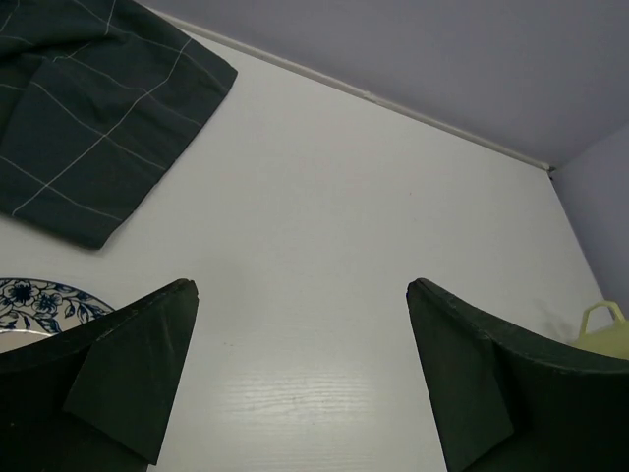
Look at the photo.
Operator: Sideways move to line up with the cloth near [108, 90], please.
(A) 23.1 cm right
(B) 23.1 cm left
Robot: B
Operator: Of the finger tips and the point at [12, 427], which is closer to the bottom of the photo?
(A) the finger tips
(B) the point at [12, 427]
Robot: B
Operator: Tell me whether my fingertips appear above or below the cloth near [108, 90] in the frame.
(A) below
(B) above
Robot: A
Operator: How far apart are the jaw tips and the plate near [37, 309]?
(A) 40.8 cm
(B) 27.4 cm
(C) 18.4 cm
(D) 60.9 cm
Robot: B
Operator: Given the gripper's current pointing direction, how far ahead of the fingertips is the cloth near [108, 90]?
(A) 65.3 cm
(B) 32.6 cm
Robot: B
